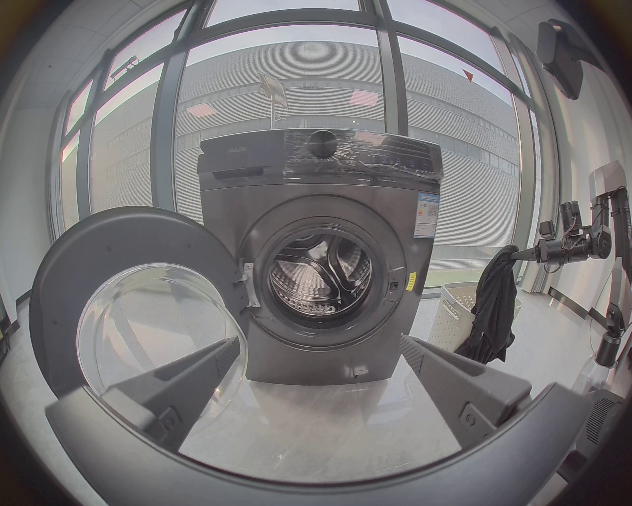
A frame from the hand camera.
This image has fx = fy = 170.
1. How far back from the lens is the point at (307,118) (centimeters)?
85.0 centimeters
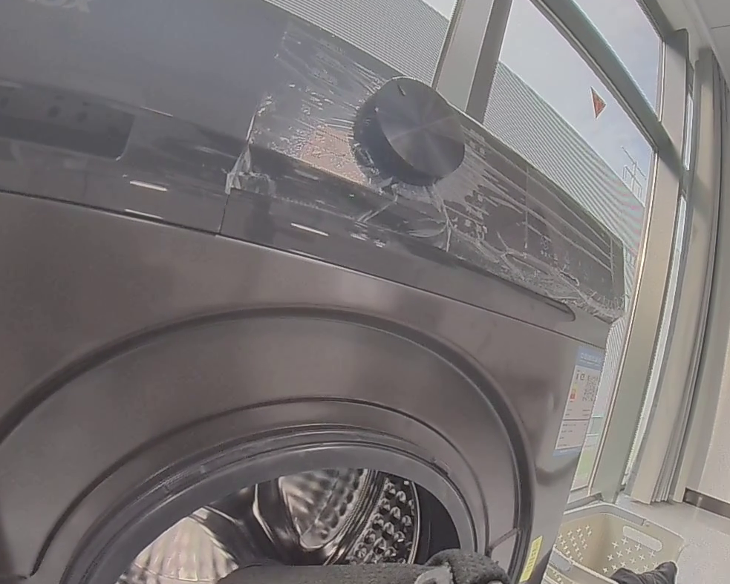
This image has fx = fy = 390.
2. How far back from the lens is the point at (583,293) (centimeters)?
30.0 centimeters
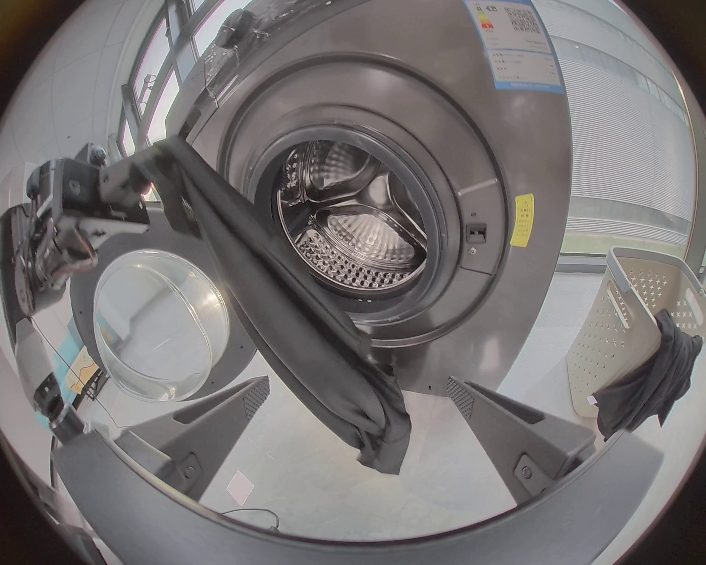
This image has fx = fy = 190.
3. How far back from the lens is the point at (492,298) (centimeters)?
21.2 centimeters
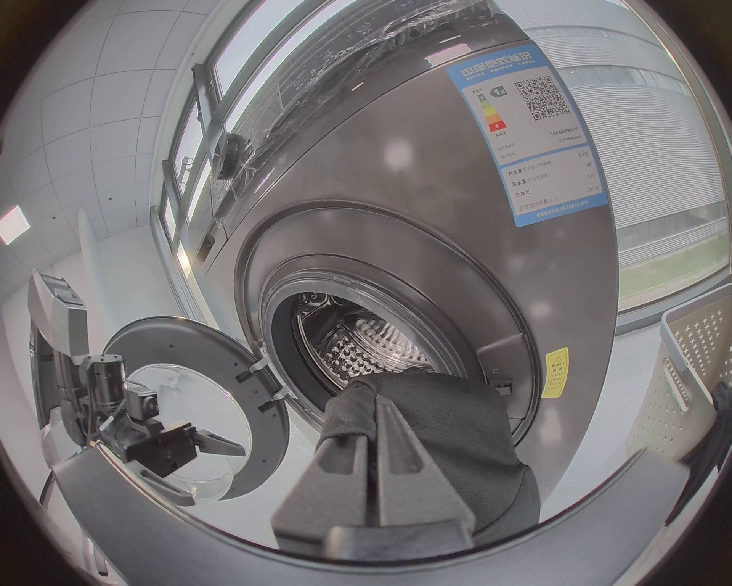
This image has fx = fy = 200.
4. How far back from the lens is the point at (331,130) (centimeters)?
12.3 centimeters
